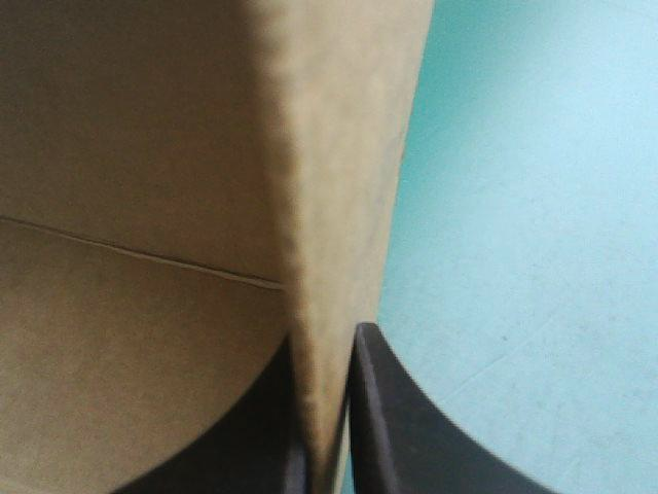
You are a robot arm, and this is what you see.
### Which one is more in the foreground, point (538, 147) or the teal-green cover located at (535, 257)?
(A) the teal-green cover located at (535, 257)
(B) point (538, 147)
(A)

### Which one is more in the foreground, point (567, 375) or point (405, 425)?
(A) point (567, 375)
(B) point (405, 425)
(B)

### Which one is more in the foreground, point (475, 327) or point (429, 63)?
(A) point (429, 63)
(B) point (475, 327)
(B)

### At what distance from the camera does point (410, 150) appear?
(A) 0.07 m
(B) 0.56 m
(C) 0.13 m
(D) 0.27 m
(D)

### Would point (637, 177) be more than 0.11 m from the camera in this shot?
(A) Yes
(B) No
(A)

### How long would a straight line from point (538, 147) to the teal-green cover located at (535, 257) be?
(A) 0.03 m
(B) 0.07 m
(C) 0.05 m
(D) 0.02 m
(B)

